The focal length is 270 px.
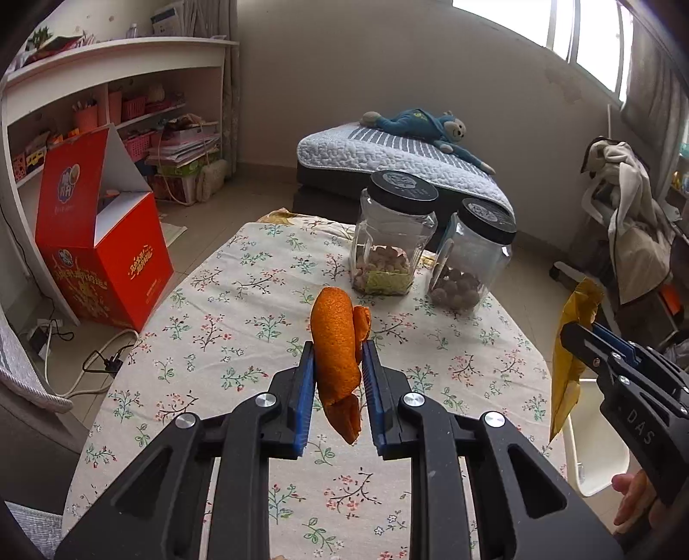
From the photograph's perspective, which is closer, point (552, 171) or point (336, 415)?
point (336, 415)

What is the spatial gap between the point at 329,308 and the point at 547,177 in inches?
55.79

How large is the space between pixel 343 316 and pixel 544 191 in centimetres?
142.5

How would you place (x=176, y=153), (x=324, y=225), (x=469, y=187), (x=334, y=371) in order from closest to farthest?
(x=334, y=371) < (x=324, y=225) < (x=469, y=187) < (x=176, y=153)

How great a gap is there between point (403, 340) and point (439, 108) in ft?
3.461

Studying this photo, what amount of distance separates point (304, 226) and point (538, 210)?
1261mm

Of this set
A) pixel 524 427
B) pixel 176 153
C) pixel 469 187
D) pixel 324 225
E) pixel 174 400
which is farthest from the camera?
pixel 176 153

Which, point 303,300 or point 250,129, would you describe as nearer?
point 303,300

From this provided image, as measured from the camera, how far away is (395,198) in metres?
0.293

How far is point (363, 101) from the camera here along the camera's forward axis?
94.8 cm

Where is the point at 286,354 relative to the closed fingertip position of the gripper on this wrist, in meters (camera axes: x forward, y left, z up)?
(0.174, 0.062, -0.047)

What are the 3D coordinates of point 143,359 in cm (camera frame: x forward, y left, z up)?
(25.8, 24.6, -9.2)

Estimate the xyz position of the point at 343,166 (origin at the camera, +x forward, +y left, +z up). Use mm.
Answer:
(589, -10, 284)

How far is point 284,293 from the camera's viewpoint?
0.378m

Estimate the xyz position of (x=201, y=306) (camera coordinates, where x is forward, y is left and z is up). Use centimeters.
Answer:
(33.7, 19.3, -2.9)

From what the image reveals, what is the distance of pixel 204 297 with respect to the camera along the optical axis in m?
0.350

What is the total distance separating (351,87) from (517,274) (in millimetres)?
1098

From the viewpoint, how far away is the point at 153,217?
1.868 ft

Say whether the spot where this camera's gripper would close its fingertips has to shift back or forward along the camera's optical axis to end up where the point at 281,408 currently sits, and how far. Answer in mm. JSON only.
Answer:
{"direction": "back", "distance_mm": 54}

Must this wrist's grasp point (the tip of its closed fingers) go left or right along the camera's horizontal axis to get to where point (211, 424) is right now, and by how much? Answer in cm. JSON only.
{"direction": "left", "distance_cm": 4.1}

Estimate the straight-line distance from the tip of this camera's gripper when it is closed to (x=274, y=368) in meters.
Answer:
0.186

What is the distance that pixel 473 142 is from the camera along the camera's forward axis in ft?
3.132

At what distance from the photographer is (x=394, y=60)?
79.3 centimetres

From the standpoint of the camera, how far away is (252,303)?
0.355 m

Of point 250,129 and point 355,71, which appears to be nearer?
point 355,71

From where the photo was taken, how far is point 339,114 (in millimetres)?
1007

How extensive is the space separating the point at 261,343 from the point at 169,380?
0.413 ft
